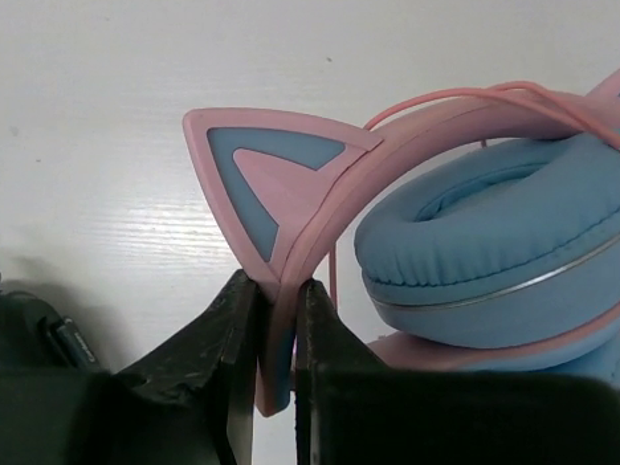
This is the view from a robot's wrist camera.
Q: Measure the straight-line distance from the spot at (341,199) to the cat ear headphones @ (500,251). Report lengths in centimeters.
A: 4.2 centimeters.
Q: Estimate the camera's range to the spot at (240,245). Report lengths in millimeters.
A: 129 millimeters.
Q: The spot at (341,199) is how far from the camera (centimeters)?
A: 13.5 centimeters.
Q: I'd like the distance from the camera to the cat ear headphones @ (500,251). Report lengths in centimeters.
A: 13.2 centimeters.
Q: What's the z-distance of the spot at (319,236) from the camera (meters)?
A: 0.134 meters.
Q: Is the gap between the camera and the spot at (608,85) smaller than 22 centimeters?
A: Yep.
